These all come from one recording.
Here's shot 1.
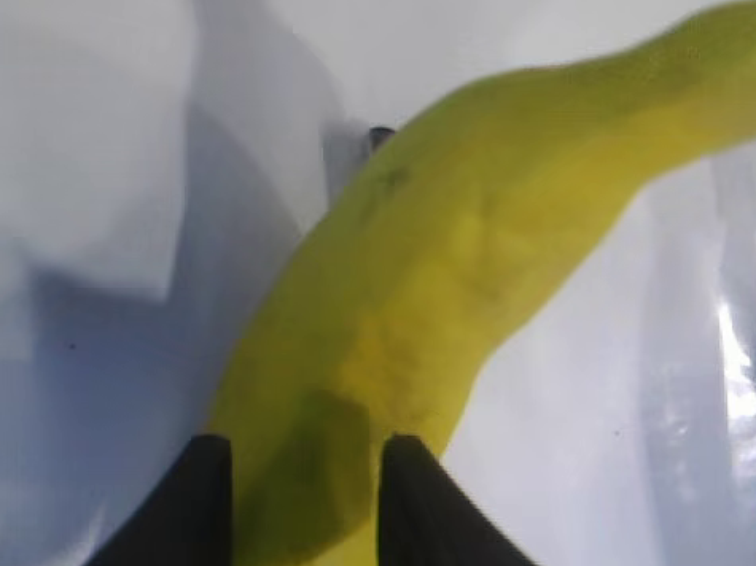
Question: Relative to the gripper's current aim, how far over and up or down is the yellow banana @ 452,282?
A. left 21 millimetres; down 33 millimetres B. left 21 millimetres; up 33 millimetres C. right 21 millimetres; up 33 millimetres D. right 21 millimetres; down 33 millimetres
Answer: C.

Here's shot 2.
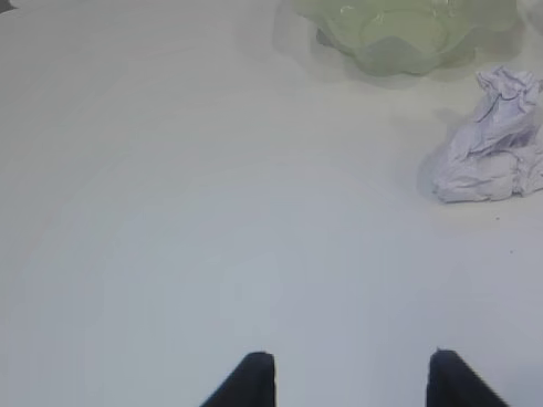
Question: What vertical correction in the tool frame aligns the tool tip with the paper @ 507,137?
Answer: Up 1 millimetre

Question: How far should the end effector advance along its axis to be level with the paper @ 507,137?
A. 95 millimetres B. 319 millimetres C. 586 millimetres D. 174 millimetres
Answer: B.

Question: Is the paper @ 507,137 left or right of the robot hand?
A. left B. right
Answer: B.

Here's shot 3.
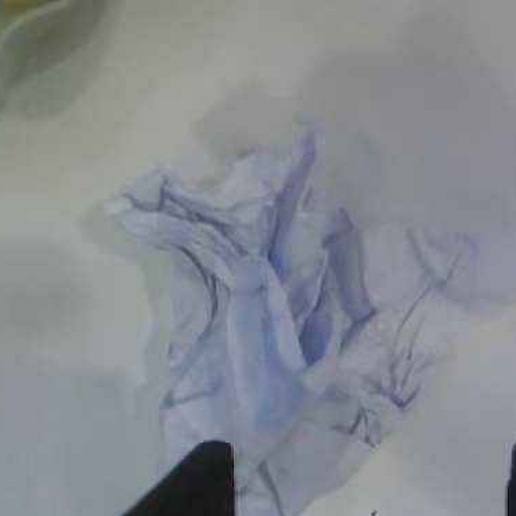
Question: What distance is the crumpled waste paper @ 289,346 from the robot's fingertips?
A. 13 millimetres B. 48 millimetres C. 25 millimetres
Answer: B.

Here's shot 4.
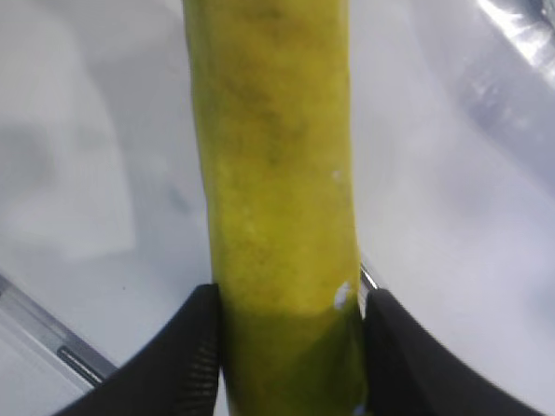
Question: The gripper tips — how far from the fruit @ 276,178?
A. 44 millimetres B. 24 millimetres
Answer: A.

